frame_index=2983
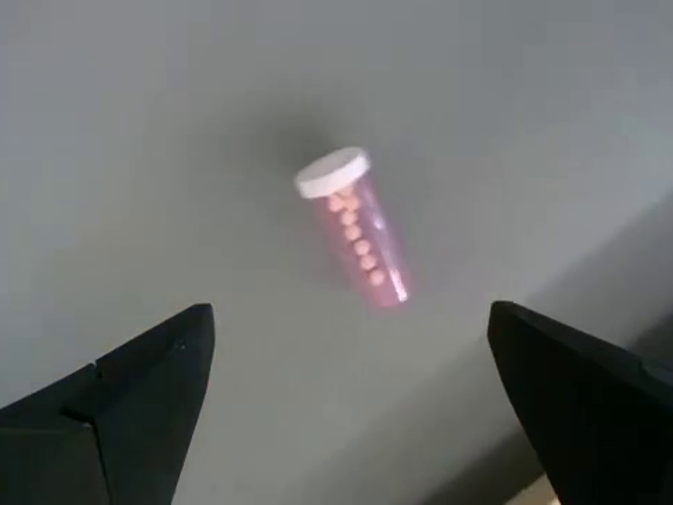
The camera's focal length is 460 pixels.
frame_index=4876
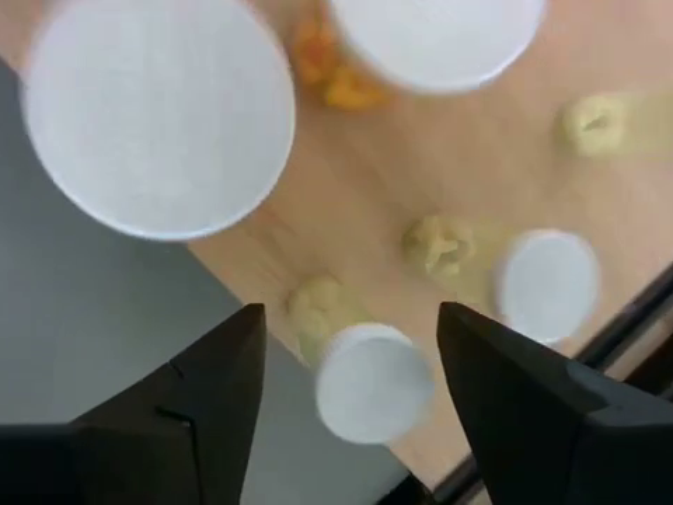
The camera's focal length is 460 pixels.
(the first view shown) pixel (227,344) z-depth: 18.5 centimetres
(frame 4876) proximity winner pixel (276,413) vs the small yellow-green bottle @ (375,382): the small yellow-green bottle @ (375,382)
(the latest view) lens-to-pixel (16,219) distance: 16.8 centimetres
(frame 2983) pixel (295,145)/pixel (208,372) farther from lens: pixel (295,145)
